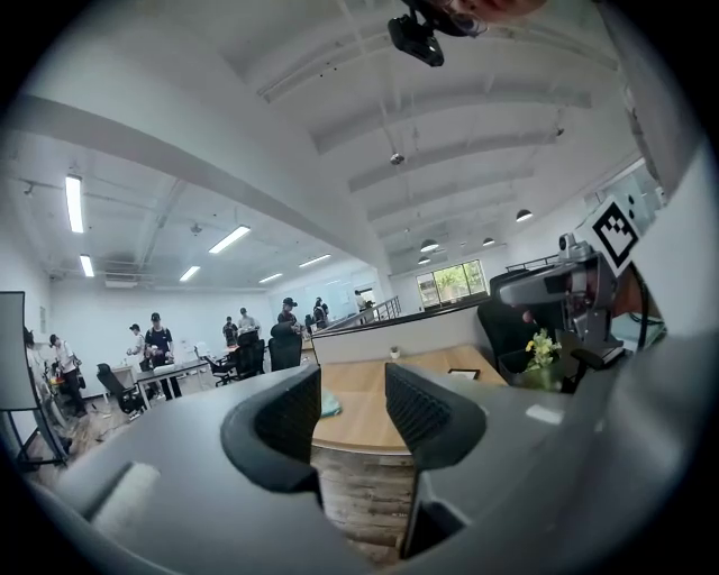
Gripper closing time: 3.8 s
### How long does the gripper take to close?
3.8 seconds

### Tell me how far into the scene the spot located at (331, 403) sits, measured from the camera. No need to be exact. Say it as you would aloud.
seventy centimetres

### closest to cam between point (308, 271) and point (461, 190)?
point (461, 190)

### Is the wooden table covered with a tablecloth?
No, its wooden top is bare apart from a few items.

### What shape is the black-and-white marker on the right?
Square

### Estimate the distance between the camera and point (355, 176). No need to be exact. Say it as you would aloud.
three hundred thirty-four centimetres

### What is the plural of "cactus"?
The plural of "cactus" is "cacti" or "cactuses".

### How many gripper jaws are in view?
There are two gripper jaws.

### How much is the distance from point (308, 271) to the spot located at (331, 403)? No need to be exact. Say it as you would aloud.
six hundred ten centimetres

